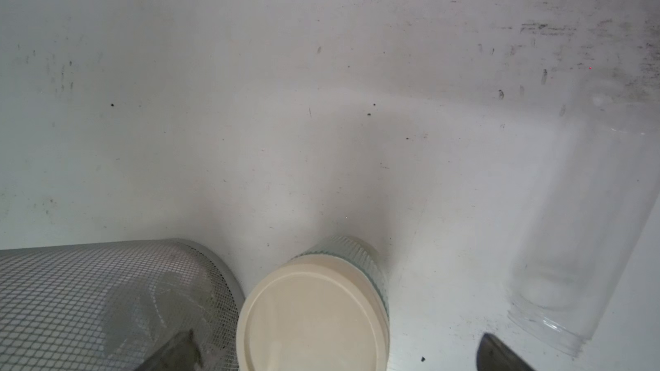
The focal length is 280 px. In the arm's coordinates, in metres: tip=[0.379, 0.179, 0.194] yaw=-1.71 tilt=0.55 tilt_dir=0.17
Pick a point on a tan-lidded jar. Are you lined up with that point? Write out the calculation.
Tan-lidded jar: pixel (313, 344)
Going straight down, the gripper lands at: (350, 309)
Error right in the picture ~ -0.019 m
Error up in the picture ~ -0.018 m
Picture right, in the arm's axes = (cos(yaw), sin(yaw)) = (cos(-1.71), sin(-1.71)) = (-0.139, -0.990)
Picture up, in the arm's axes = (-sin(yaw), cos(yaw)) = (0.990, -0.139)
Move = error right * picture right + error up * picture up = -0.019 * (-0.139, -0.990) + (-0.018) * (0.990, -0.139) = (-0.015, 0.021) m
Target = tip + move = (0.379, 0.179) + (-0.015, 0.021) = (0.364, 0.200) m
Length of the move = sqrt((-0.015)**2 + 0.021**2) = 0.026 m
Lined up (within 0.02 m)? 0.026 >= 0.02, so no
